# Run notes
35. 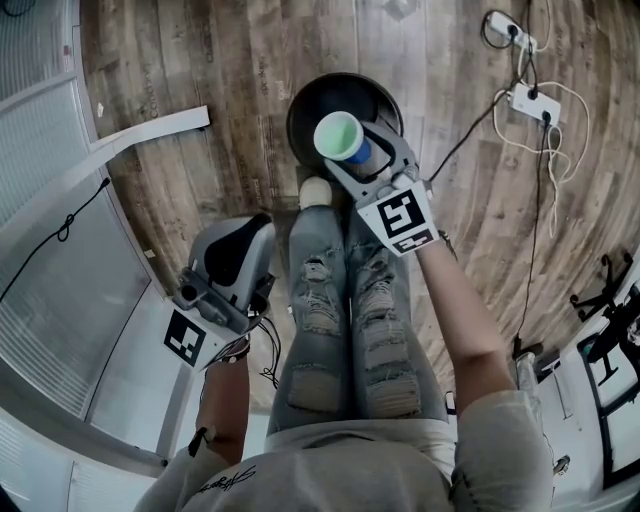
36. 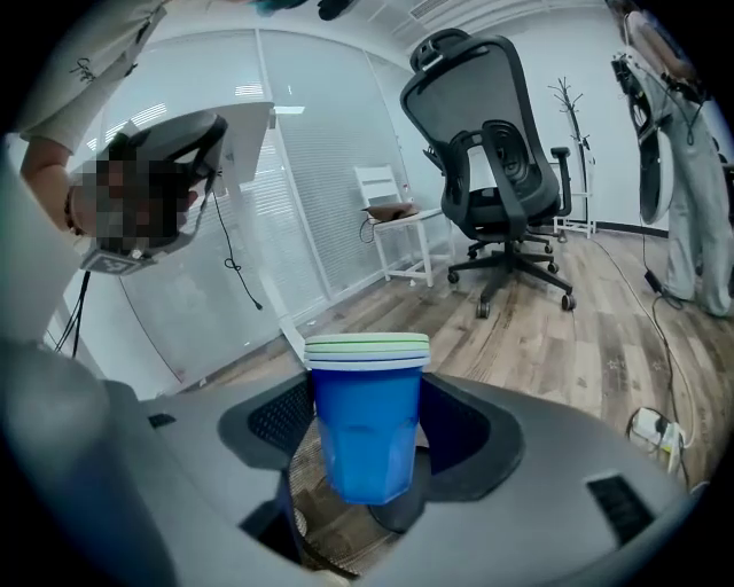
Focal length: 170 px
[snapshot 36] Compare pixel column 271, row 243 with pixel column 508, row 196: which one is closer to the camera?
pixel column 508, row 196
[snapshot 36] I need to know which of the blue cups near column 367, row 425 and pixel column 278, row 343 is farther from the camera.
pixel column 278, row 343
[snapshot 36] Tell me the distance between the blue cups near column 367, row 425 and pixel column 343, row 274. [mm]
1153
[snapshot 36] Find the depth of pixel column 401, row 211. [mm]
906
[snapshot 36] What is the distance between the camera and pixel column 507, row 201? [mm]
428
